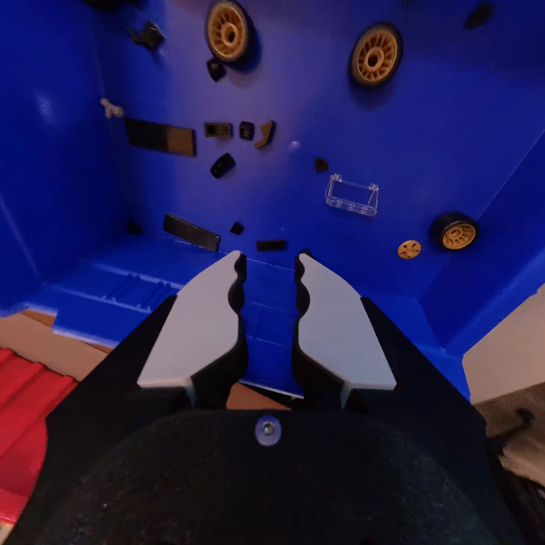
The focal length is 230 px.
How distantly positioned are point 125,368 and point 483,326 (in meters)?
0.19

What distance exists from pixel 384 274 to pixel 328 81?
0.455ft

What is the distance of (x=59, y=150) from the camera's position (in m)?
0.14

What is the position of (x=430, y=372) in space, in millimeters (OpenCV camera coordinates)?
(45, 29, 66)

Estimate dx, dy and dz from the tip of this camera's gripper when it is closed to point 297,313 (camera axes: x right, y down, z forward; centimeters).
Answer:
(1.9, 3.9, 2.4)

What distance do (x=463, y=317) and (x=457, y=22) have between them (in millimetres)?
160

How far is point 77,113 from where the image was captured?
0.14 m

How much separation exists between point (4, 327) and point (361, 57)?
35.8 centimetres

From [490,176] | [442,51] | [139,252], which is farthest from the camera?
[139,252]

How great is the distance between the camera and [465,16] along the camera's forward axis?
107 mm

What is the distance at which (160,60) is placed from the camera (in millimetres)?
135

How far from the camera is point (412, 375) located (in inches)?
2.55

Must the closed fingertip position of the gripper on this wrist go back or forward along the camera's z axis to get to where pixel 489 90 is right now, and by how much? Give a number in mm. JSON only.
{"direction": "back", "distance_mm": 24}

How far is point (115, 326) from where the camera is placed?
0.448 feet

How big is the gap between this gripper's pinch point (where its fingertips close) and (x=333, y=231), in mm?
62

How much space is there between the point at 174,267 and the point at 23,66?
126 mm

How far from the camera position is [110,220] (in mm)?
183

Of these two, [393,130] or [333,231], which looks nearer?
[393,130]

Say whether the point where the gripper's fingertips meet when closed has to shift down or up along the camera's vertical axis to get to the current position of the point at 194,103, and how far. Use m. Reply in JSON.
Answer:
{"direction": "up", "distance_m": 0.097}

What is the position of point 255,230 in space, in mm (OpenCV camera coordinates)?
(-14, -34, 186)

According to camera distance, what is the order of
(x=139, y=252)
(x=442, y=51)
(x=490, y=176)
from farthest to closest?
1. (x=139, y=252)
2. (x=490, y=176)
3. (x=442, y=51)

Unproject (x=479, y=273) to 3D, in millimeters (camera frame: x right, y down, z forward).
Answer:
(132, 1, 147)

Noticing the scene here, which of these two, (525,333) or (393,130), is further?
(525,333)

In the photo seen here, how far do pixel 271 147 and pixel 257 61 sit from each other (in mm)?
43

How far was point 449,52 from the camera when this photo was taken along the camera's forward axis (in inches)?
4.51

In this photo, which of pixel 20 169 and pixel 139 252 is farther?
pixel 139 252

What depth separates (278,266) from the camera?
0.20 meters
